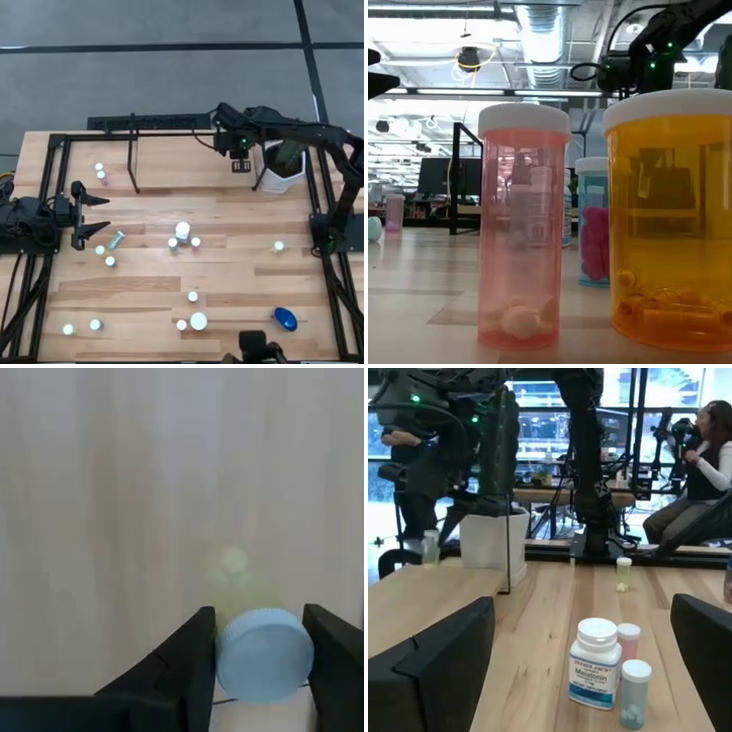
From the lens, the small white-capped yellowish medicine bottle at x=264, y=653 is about 91 millimetres away.
